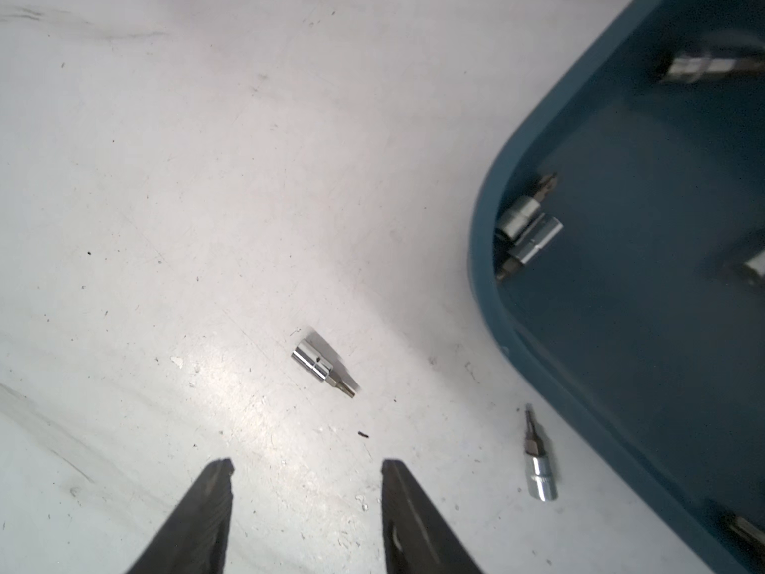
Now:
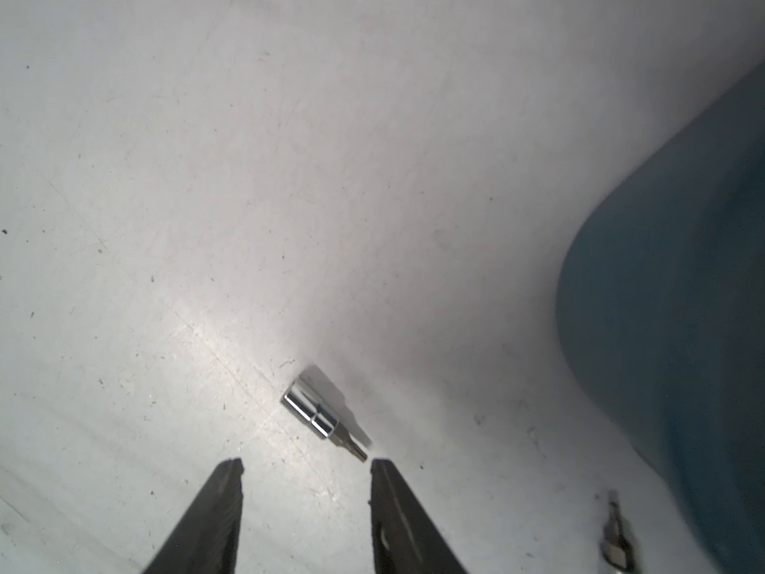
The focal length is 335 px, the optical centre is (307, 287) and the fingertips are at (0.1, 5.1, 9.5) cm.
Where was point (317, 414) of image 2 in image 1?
[317, 363]
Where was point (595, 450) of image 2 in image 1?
[512, 374]
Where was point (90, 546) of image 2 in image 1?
[143, 498]
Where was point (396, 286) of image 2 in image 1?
[368, 270]
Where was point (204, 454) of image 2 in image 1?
[235, 408]
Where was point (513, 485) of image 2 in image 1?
[460, 407]
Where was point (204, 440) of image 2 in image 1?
[235, 397]
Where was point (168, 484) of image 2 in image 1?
[207, 437]
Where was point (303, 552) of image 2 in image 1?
[312, 481]
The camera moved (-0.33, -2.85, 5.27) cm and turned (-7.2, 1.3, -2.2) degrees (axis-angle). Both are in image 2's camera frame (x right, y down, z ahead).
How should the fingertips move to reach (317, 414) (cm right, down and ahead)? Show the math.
Same point in image 1: (317, 363)
Lens distortion: small
With the camera's turn undone = (317, 363) rotated by (7.2, -1.3, 2.2) degrees = (307, 320)
Parallax in y = 320 - 414 = -94 px
Pixels from centre = 320 - 287 = 33 px
Depth = (focal length × move down - pixels from centre × move ahead) / parallax = (335 × (-2.85) - 33 × 5.27) / (-94) = (-954.75 - 173.91) / (-94) = -1128.66 / (-94) = 12.0 cm
Right of the camera ≈ 0.4 cm
Down from the camera ≈ 4.2 cm
From the fingertips = (right, down, depth) - fingertips = (0.4, 4.2, 12.0) - (0.1, 5.1, 9.5) = (0.3, -0.9, 2.5) cm
Between the fingers? no
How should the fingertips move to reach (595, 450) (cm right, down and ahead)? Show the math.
Same point in image 1: (512, 374)
Lens distortion: small
With the camera's turn undone = (512, 374) rotated by (7.2, -1.3, 2.2) degrees = (494, 337)
Parallax in y = 337 - 450 = -113 px
Pixels from centre = 337 - 287 = 50 px
Depth = (focal length × move down - pixels from centre × move ahead) / parallax = (335 × (-2.85) - 50 × 5.27) / (-113) = (-954.75 - 263.5) / (-113) = -1218.25 / (-113) = 10.8 cm
Right of the camera ≈ 9.3 cm
Down from the camera ≈ 4.9 cm
From the fingertips = (right, down, depth) - fingertips = (9.3, 4.9, 10.8) - (0.1, 5.1, 9.5) = (9.2, -0.2, 1.3) cm
Between the fingers? no
